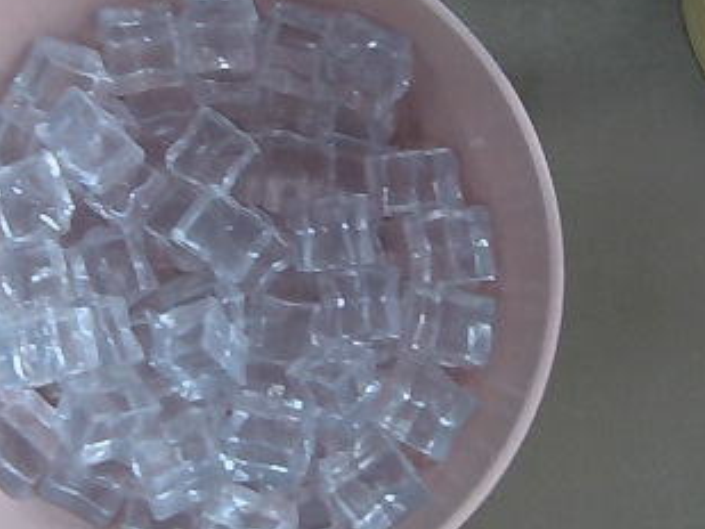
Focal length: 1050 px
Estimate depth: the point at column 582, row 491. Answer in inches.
14.8 in
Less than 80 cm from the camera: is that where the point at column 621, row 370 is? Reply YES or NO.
YES
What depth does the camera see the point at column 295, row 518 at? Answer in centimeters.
31.0 cm
